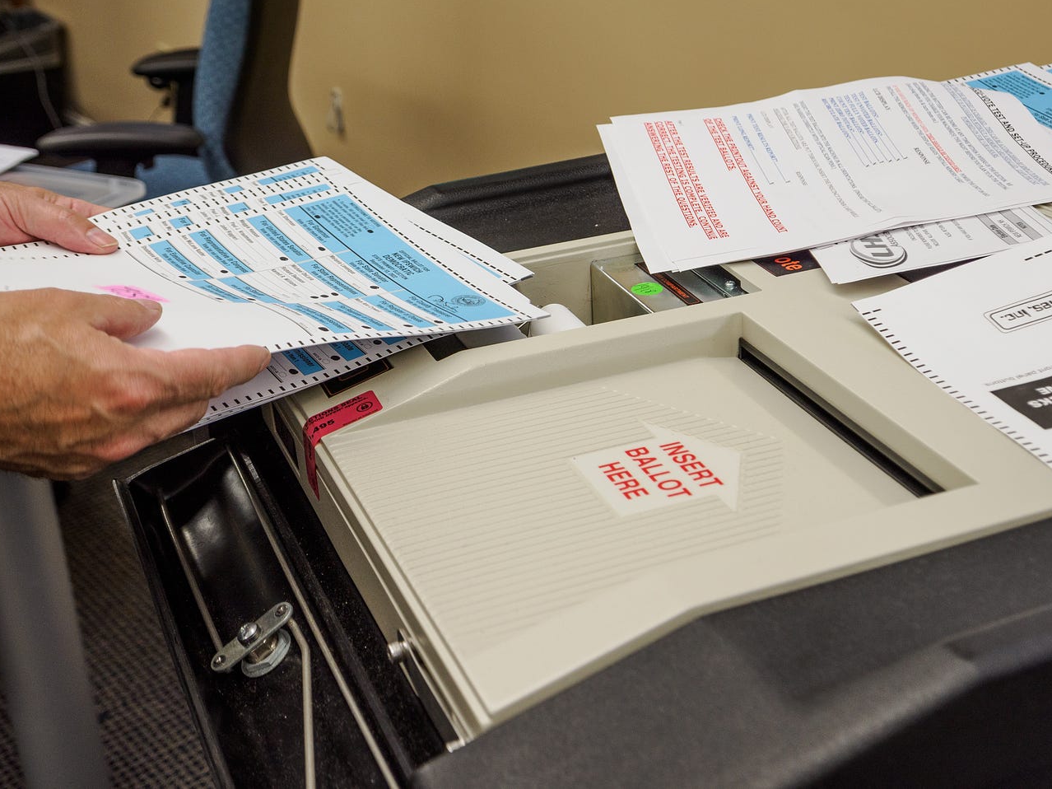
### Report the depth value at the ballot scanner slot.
93.3 centimeters

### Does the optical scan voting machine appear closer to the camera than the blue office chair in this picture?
yes

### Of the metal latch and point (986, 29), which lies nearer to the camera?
the metal latch

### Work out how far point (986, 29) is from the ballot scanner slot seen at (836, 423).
92.7 centimeters

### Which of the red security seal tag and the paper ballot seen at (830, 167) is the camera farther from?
the paper ballot

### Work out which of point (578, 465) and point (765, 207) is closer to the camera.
point (578, 465)

